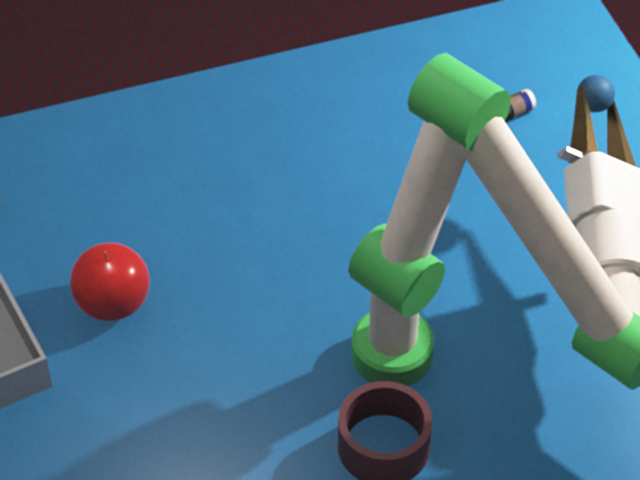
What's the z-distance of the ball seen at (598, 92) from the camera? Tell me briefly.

Somewhere near 5.7 feet.

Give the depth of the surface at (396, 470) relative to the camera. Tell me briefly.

Roughly 5.3 feet.

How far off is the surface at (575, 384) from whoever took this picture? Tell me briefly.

Somewhere near 5.6 feet.

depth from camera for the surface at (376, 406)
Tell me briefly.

I'd say 5.4 feet.

